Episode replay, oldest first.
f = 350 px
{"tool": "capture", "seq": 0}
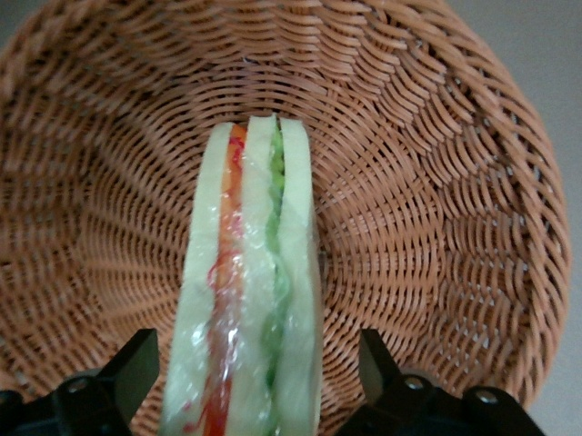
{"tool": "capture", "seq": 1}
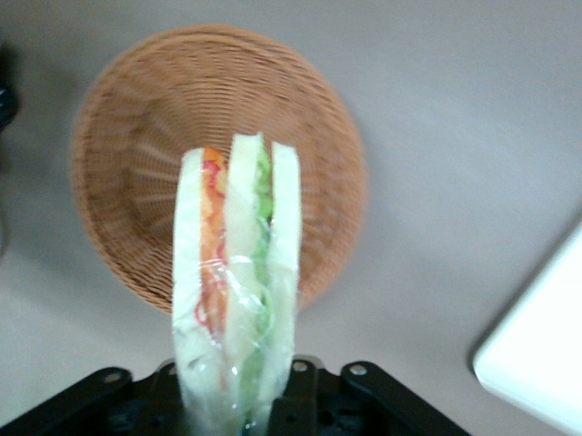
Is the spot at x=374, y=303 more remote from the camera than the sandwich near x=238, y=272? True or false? True.
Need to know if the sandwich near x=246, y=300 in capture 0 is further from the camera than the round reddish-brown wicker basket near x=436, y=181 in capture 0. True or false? False.
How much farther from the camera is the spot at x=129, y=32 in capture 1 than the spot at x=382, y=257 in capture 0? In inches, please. 6.6 in.
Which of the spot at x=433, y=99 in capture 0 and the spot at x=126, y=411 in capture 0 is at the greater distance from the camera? The spot at x=433, y=99 in capture 0.
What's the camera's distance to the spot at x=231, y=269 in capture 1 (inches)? 4.1 in.
